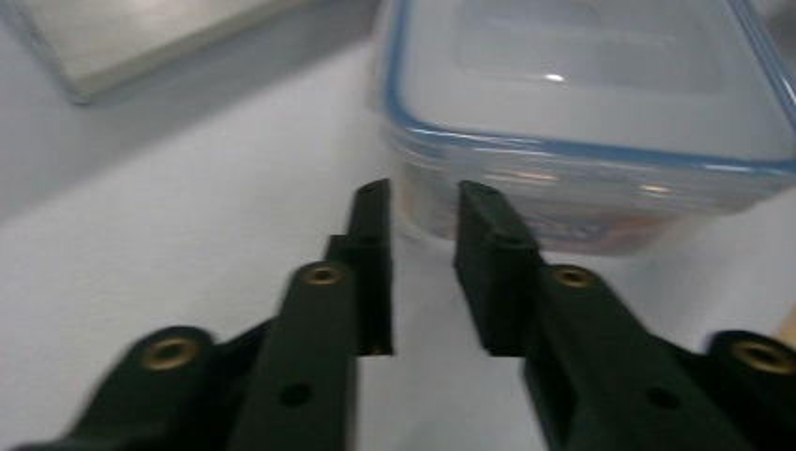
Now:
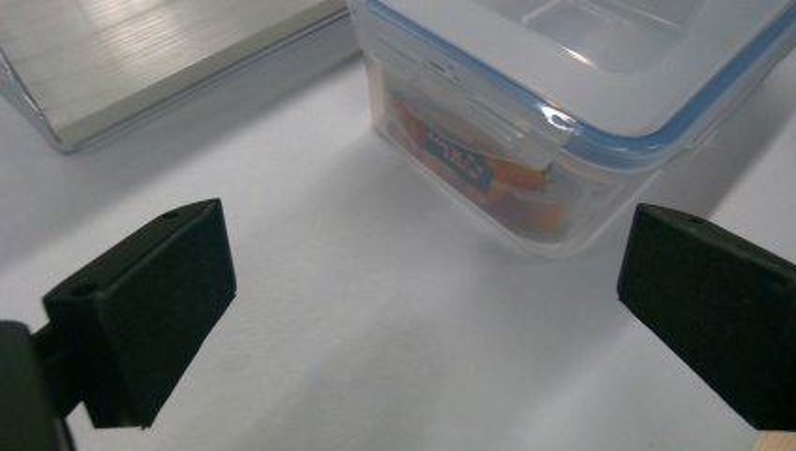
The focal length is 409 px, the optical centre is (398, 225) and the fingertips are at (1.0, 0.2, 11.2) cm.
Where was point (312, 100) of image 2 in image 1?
[324, 72]
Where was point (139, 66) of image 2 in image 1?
[156, 25]
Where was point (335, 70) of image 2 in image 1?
[344, 44]
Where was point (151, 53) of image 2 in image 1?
[168, 13]
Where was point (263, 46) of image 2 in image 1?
[278, 14]
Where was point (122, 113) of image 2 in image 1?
[137, 70]
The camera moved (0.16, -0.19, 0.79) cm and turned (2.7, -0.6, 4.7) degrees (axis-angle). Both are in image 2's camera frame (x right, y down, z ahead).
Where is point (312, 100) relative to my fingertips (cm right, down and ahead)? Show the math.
Same point in image 1: (324, 72)
Lens distortion: small
With the camera's turn undone = (324, 72) rotated by (-2.7, 0.6, -4.7) degrees = (318, 100)
Disparity in x = 318 - 312 = 6 px, too small to triangulate
Estimated depth ≈ 21.3 cm
Right of the camera = (x - centre x) * depth / focal length = (312 - 398) * 21.3 / 409 = -4.5 cm
Down from the camera = (y - centre y) * depth / focal length = (100 - 225) * 21.3 / 409 = -6.5 cm
Offset = (right, down, depth) - fingertips = (-4.5, -6.5, 21.3) - (1.0, 0.2, 11.2) = (-5.5, -6.7, 10.1) cm
Between the fingers? no
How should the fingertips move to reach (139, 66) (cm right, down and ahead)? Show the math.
Same point in image 1: (156, 25)
Lens distortion: small
With the camera's turn undone = (156, 25) rotated by (-2.7, 0.6, -4.7) degrees = (152, 69)
Disparity in x = 152 - 139 = 13 px
Pixels from centre = 152 - 398 = -246 px
Depth = (focal length * move right - pixels from centre * move ahead) / disparity = (409 * 0.16 - (-246) * 0.79) / 13 = (65.44 - (-194.34)) / 13 = 259.78 / 13 = 20.0 cm
Right of the camera = (x - centre x) * depth / focal length = (139 - 398) * 20.0 / 409 = -12.7 cm
Down from the camera = (y - centre y) * depth / focal length = (66 - 225) * 20.0 / 409 = -7.8 cm
Offset = (right, down, depth) - fingertips = (-12.7, -7.8, 20.0) - (1.0, 0.2, 11.2) = (-13.7, -8.0, 8.8) cm
Between the fingers? no
